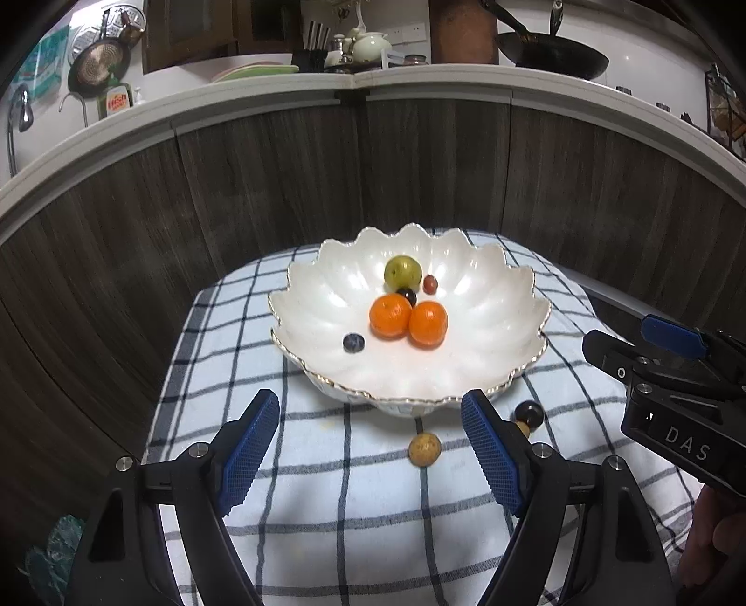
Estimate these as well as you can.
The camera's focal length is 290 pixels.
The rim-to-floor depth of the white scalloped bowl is 6 centimetres.
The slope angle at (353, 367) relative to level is 10 deg.
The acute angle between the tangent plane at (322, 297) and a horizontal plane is 47 deg.
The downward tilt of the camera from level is 38 deg.
